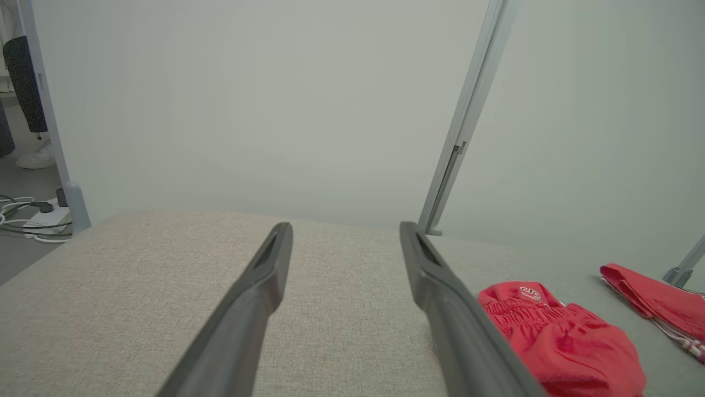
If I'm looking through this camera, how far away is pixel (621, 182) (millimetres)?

794

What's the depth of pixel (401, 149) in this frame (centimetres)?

71.5

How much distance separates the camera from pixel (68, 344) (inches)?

8.3

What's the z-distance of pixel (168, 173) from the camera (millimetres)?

698

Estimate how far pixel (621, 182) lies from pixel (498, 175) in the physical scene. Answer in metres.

0.405

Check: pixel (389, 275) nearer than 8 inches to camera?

No

